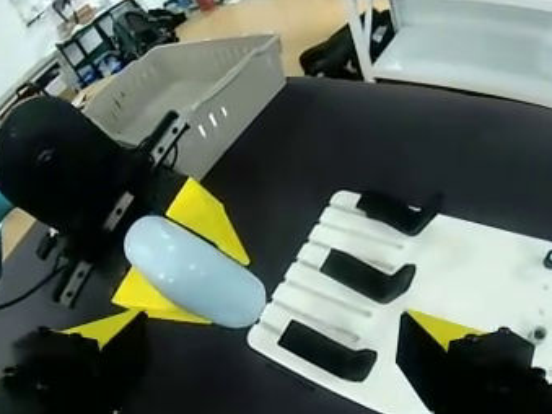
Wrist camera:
Q1. How far is the pale blue egg-shaped earbud case near (x=194, y=274) from me, looking through this camera?
A1. Maybe 0.109m.

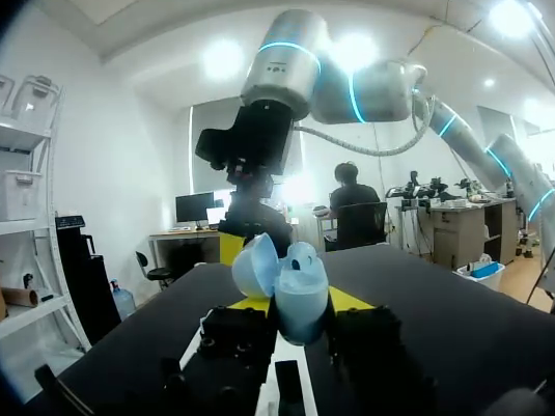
Q2. How far is the case near (x=299, y=300) from me, looking through this camera?
A2. Maybe 0.089m.

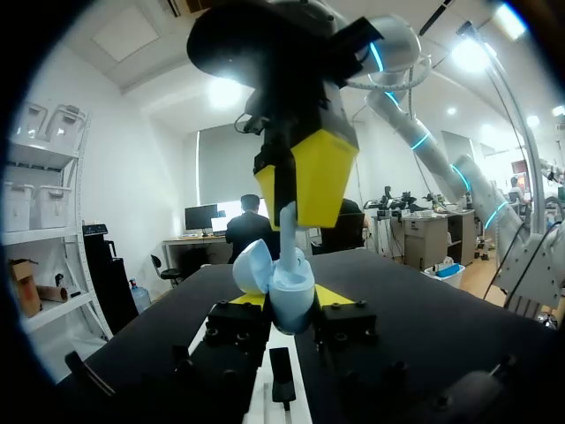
Q3. How far is the spot at pixel (x=386, y=155) from me, looking through this camera?
A3. Maybe 2.791m.

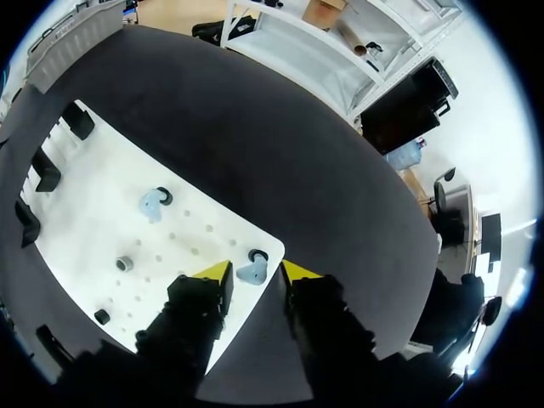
Q4. How far is the earbud near (x=252, y=274) from me, looking through this camera?
A4. Maybe 0.095m.

